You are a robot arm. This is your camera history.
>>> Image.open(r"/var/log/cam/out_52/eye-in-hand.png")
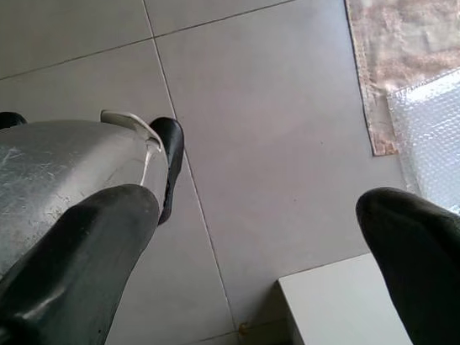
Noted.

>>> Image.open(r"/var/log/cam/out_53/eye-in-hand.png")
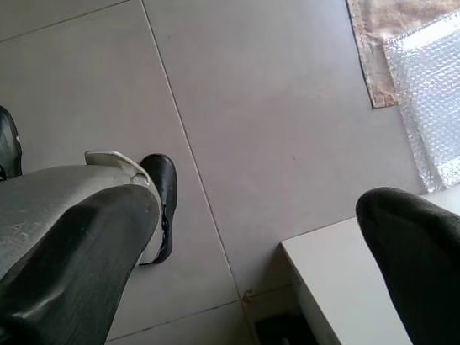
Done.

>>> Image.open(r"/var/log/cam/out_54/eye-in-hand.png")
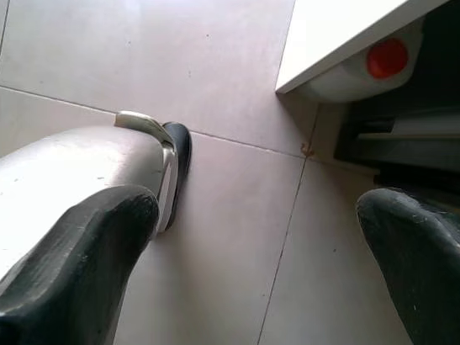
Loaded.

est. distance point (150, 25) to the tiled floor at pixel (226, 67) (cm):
15.4
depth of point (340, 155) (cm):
59.8
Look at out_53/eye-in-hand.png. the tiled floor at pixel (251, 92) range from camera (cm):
60.9
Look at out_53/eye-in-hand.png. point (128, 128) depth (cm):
61.1
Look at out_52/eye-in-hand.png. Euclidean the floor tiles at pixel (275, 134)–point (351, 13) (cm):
25.1
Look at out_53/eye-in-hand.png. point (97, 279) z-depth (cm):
6.8
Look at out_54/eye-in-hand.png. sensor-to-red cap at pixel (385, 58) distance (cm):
37.2
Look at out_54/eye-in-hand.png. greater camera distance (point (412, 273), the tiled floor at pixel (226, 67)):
tiled floor at pixel (226, 67)
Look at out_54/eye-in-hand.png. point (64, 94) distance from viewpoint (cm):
60.5
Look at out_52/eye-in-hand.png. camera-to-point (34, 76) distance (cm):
58.7
